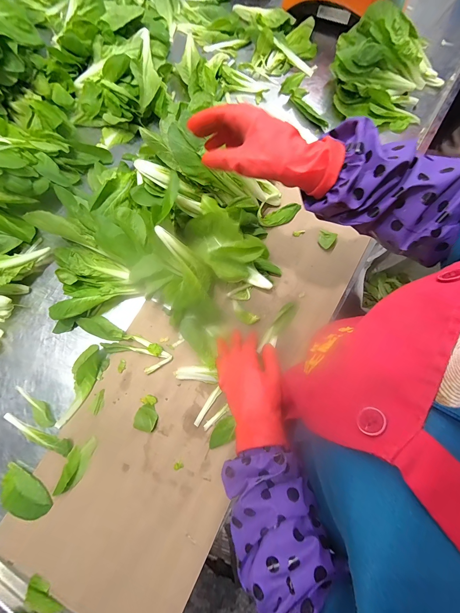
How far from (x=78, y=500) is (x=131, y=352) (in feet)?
0.735

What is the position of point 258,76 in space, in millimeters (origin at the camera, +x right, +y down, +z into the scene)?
(67, -540, 610)

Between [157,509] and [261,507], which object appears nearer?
[261,507]

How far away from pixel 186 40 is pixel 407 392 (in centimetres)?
86.0

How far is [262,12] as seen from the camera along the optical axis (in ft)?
2.103

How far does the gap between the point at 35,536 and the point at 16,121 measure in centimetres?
75.4

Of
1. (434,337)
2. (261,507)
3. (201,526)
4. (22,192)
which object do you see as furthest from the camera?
(22,192)

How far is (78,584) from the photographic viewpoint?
1.183 ft

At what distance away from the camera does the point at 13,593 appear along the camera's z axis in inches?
14.23

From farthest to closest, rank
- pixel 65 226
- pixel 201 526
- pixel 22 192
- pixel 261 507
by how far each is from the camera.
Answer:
pixel 22 192, pixel 65 226, pixel 201 526, pixel 261 507

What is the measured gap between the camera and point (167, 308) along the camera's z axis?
45.3 centimetres

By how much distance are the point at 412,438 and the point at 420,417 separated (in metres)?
0.015

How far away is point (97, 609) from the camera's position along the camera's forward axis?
0.353 metres

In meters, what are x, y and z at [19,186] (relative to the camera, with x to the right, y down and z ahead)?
(-0.367, -0.210, 0.455)

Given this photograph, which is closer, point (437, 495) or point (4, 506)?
point (437, 495)

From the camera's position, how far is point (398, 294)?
0.234 m

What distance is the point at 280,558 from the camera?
0.834 ft

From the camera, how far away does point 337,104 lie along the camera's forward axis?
57.4cm

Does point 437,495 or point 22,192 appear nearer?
point 437,495

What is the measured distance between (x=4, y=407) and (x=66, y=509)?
0.617 feet

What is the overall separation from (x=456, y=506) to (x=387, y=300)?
15.4 centimetres

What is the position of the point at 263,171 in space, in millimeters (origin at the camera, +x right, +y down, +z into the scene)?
(39, -154, 296)

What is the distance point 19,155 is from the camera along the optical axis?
46.4cm
